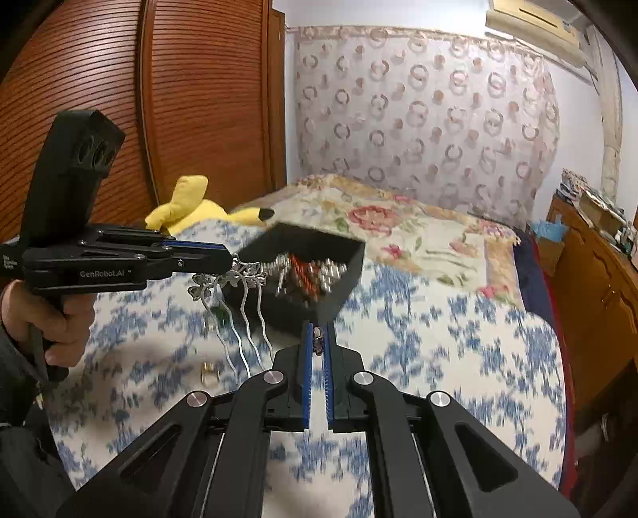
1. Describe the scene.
A hand-held black gripper reaches over a bed in a bedroom, with silvery strands of jewelry hanging by its jaws. A dark open box of jewelry sits on the bed, near a yellow plush toy. Wooden panelling, a patterned curtain and a wooden cabinet surround the bed.
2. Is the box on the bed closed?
No, it's open.
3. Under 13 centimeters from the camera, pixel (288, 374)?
yes
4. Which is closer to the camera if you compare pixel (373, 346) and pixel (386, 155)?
Pixel (373, 346) and pixel (386, 155) differ in depth, and the closer of them is pixel (373, 346).
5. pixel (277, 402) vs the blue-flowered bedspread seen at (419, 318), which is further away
Of pixel (277, 402) and the blue-flowered bedspread seen at (419, 318), the more remote from the camera is the blue-flowered bedspread seen at (419, 318).
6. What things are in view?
A bed with floral covers, a dark box of jewelry, a yellow plush toy, a curtain, an air conditioner, a wooden cabinet, and a hand holding a black gripper.
